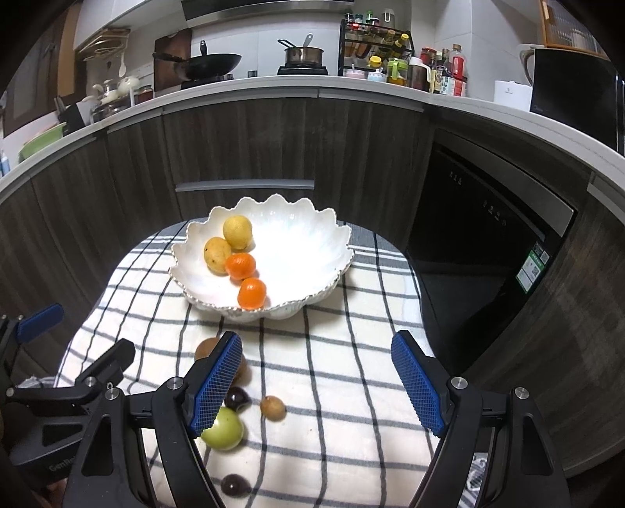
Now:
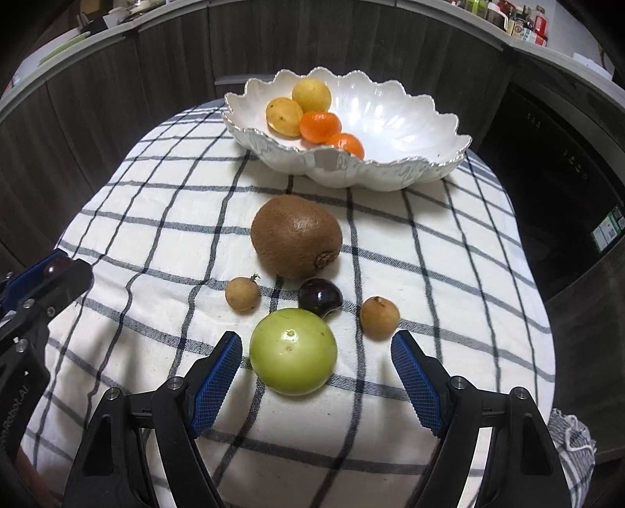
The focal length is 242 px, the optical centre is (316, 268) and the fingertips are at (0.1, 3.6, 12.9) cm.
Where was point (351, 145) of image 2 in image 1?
[255, 289]
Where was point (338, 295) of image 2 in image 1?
[244, 396]
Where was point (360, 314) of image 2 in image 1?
[260, 406]
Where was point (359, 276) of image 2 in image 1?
[264, 382]
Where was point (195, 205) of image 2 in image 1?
[163, 335]
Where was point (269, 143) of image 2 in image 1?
[197, 303]
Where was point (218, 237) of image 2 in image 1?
[179, 359]
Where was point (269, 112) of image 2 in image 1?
[205, 254]
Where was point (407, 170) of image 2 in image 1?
[292, 307]
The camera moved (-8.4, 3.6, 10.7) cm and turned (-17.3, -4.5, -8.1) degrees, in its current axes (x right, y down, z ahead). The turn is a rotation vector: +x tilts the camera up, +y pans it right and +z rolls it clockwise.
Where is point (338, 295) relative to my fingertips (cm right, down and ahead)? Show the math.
Match in image 1: (244, 396)
Lens distortion: too large to triangulate
Depth ≈ 14.9 cm
Right of the camera = (x - centre x) · depth / focal length = (338 - 316) · 14.9 / 242 = 1.4 cm
Down from the camera = (y - centre y) · depth / focal length = (295 - 268) · 14.9 / 242 = 1.7 cm
Offset = (right, down, depth) - fingertips = (1.4, 1.7, 14.9) - (0.1, 3.6, 12.9) = (1.3, -1.9, 2.0) cm
Between the fingers? no
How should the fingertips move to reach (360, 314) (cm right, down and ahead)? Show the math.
Match in image 1: (260, 406)
Lens distortion: too large to triangulate
Depth ≈ 15.2 cm
Right of the camera = (x - centre x) · depth / focal length = (360 - 316) · 15.2 / 242 = 2.8 cm
Down from the camera = (y - centre y) · depth / focal length = (314 - 268) · 15.2 / 242 = 2.9 cm
Offset = (right, down, depth) - fingertips = (2.8, 2.9, 15.2) - (0.1, 3.6, 12.9) = (2.7, -0.7, 2.3) cm
Between the fingers? no
